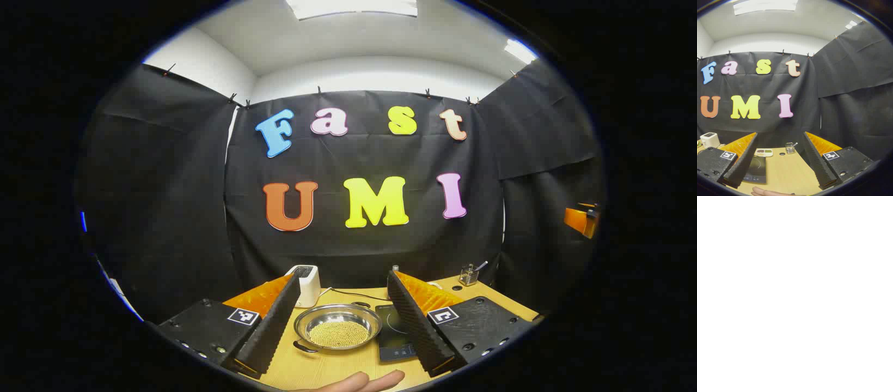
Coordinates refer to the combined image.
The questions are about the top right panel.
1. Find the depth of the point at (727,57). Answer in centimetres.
92.5 cm
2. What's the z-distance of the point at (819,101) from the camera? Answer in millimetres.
1087 mm
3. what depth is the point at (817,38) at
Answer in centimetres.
204.6 cm
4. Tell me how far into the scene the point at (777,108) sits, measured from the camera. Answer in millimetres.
975 mm
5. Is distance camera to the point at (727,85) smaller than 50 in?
yes
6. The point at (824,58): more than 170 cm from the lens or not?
no
